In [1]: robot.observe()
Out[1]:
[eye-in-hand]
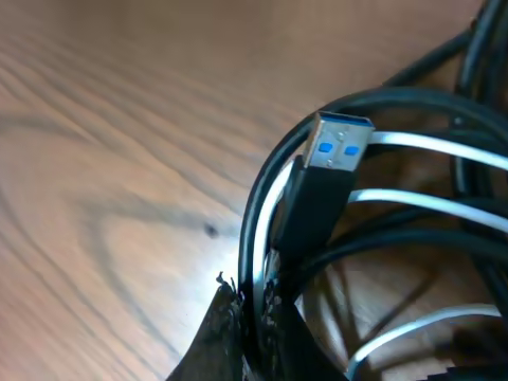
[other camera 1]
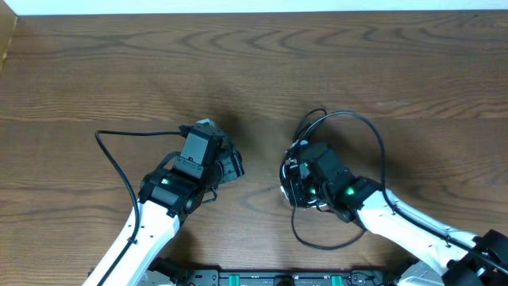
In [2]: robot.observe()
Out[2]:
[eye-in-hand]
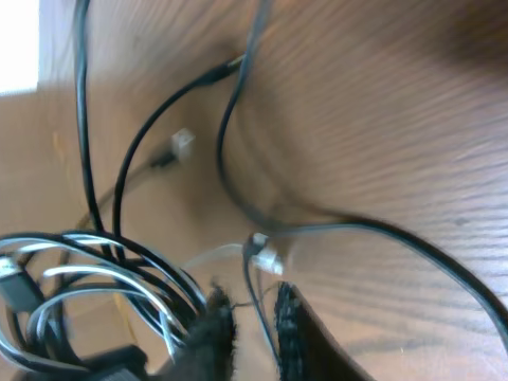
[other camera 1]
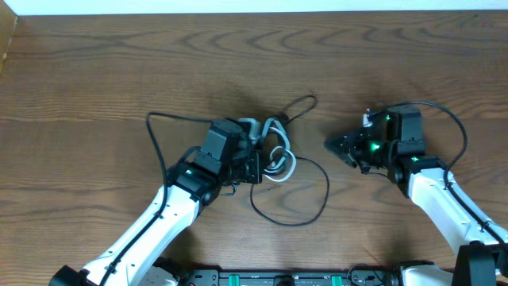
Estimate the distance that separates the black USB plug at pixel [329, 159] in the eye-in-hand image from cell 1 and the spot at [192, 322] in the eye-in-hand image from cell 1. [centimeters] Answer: As the crow flies, the black USB plug at pixel [329, 159] in the eye-in-hand image from cell 1 to the spot at [192, 322] in the eye-in-hand image from cell 1 is 10.8 cm.
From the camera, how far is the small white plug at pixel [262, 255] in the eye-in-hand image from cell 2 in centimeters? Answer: The distance between the lens and the small white plug at pixel [262, 255] in the eye-in-hand image from cell 2 is 26.4 cm.
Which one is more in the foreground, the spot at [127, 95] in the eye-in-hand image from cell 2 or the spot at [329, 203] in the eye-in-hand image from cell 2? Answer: The nearer to the camera, of the spot at [127, 95] in the eye-in-hand image from cell 2 and the spot at [329, 203] in the eye-in-hand image from cell 2, is the spot at [329, 203] in the eye-in-hand image from cell 2.
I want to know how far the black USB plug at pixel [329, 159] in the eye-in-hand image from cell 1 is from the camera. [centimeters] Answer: The depth at the black USB plug at pixel [329, 159] in the eye-in-hand image from cell 1 is 8.6 cm.
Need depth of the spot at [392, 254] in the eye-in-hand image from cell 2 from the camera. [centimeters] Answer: The spot at [392, 254] in the eye-in-hand image from cell 2 sits 17.3 cm from the camera.
